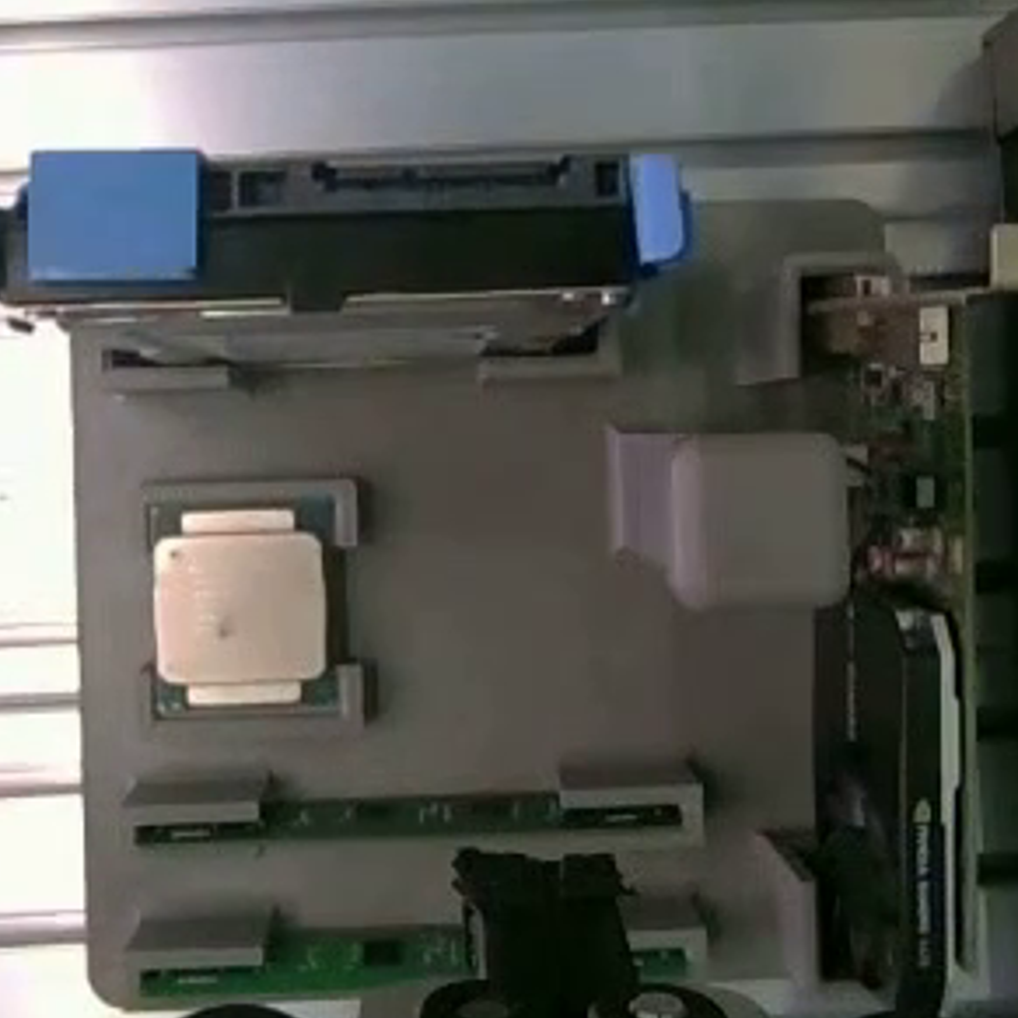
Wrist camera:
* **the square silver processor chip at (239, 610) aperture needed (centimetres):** 4.4
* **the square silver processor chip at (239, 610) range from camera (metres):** 0.350
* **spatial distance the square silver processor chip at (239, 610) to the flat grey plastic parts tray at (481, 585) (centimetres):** 6.3
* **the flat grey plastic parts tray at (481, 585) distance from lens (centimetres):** 36.4
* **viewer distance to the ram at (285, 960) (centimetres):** 34.7
